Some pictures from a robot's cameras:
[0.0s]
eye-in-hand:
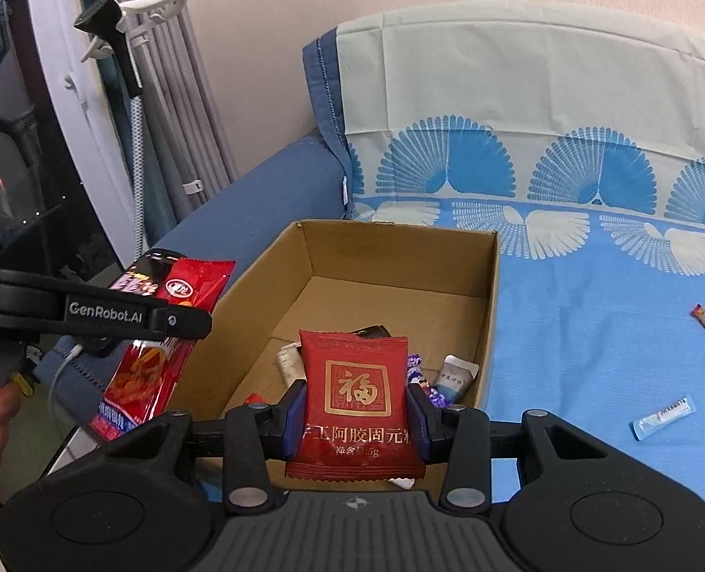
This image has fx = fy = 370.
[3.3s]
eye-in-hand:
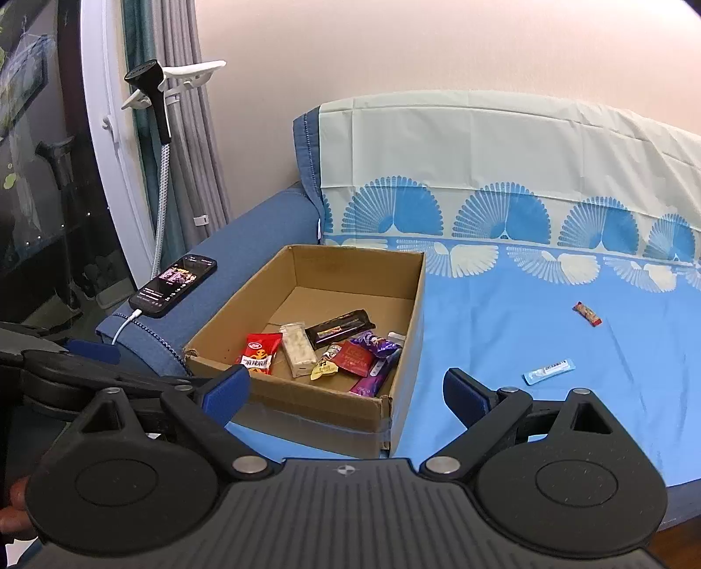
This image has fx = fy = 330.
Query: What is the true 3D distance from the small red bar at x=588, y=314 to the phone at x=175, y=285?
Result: 78.2 cm.
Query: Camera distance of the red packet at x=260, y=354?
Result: 50.9 cm.
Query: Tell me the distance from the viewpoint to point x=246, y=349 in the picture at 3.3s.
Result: 52.0 cm.
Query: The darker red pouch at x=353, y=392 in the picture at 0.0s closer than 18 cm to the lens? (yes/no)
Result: Yes.
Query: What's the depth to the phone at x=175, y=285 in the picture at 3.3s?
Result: 47.2 cm.
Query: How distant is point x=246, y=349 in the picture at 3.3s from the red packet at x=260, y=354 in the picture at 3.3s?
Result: 3.1 cm.
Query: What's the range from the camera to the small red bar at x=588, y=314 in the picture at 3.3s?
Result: 55.0 cm.
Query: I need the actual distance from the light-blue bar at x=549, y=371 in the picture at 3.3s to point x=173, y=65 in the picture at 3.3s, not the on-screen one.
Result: 134.3 cm.
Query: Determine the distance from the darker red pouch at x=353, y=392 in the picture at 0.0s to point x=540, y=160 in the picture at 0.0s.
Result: 65.0 cm.
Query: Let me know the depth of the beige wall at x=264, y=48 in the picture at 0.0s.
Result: 83.3 cm.
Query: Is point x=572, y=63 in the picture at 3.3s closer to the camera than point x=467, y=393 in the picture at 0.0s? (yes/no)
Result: No.
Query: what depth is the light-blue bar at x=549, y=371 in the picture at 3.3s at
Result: 45.9 cm.
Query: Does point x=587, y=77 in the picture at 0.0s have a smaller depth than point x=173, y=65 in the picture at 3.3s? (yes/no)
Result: Yes.
